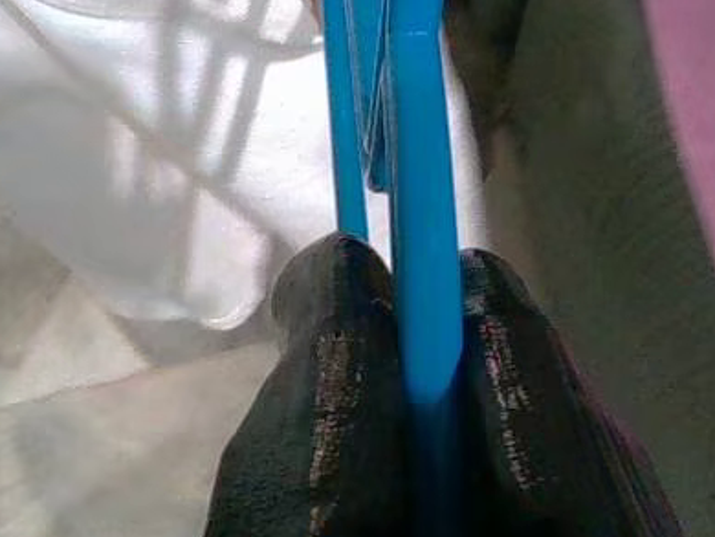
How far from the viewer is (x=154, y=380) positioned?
0.823m

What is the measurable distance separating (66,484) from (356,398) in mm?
794

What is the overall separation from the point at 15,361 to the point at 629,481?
868 mm

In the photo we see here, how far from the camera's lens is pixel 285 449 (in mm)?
62

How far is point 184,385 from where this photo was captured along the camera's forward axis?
0.824m

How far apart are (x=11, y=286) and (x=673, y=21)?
738mm

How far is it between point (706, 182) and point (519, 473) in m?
0.505

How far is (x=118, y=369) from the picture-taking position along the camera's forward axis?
82.6 cm

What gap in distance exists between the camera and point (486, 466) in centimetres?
6.3

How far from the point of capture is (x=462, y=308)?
7.3cm

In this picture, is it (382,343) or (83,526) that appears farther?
(83,526)

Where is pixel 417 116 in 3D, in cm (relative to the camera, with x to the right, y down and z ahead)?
(0.6, -1.6, 7.9)

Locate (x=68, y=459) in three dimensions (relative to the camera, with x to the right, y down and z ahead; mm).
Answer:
(-305, 201, 782)

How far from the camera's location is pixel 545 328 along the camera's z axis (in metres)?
0.074

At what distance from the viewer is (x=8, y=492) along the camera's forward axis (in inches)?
30.22

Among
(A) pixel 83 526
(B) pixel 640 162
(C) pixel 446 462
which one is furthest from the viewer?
(A) pixel 83 526

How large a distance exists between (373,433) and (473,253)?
28mm

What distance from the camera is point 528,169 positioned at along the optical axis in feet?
2.808

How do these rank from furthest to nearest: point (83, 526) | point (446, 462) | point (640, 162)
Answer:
point (83, 526), point (640, 162), point (446, 462)

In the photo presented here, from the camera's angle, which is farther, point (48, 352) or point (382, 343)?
point (48, 352)

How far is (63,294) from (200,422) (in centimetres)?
22.8

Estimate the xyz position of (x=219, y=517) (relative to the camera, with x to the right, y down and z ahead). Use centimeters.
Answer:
(-1.1, 2.0, 6.1)

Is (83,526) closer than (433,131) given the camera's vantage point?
No
